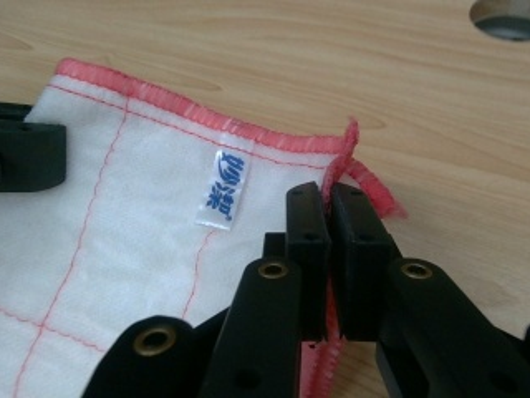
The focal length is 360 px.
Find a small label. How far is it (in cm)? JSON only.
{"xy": [216, 214], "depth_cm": 10.9}
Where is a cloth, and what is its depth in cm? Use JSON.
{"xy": [93, 256], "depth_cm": 11.4}
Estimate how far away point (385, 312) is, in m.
0.074
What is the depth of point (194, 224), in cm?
11.0
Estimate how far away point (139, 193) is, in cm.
11.5
